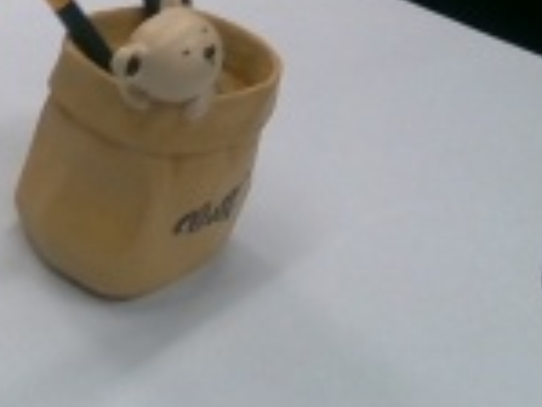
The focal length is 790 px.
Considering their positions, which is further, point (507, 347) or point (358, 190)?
point (358, 190)

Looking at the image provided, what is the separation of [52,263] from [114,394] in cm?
5.2

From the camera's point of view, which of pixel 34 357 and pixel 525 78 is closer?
pixel 34 357

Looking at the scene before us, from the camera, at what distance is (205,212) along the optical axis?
263 millimetres

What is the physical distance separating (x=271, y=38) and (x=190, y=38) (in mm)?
275

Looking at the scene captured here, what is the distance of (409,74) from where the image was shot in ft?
1.59

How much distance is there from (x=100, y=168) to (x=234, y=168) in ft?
0.15

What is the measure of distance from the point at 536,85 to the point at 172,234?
0.33 metres

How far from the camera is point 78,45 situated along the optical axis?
0.24 meters

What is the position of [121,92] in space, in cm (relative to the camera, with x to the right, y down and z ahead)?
(-4.3, -3.2, 22.4)

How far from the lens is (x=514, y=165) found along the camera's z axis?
16.83 inches

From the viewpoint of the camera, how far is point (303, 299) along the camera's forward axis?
0.978 feet

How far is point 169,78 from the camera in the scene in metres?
0.22

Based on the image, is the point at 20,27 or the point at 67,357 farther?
the point at 20,27

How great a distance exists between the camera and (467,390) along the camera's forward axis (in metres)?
0.29

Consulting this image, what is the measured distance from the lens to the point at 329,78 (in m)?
0.46

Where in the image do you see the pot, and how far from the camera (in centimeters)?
[147, 165], 23.7 centimeters

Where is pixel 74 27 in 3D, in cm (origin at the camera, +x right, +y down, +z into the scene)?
(-6.1, -5.5, 23.9)
